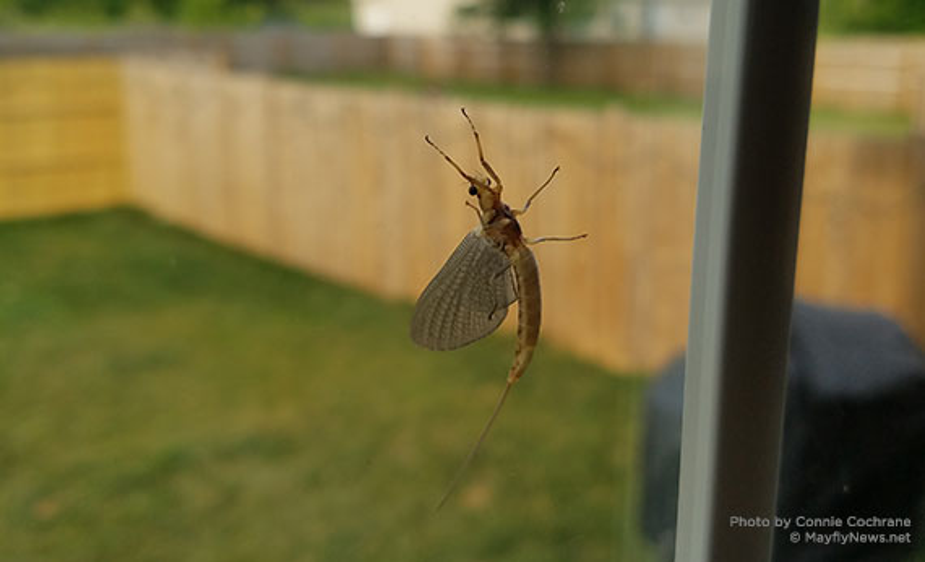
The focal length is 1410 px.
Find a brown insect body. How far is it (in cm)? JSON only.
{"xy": [469, 304], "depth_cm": 17.7}
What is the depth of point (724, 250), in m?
0.178
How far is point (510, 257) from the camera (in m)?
0.177
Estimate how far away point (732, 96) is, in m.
0.175
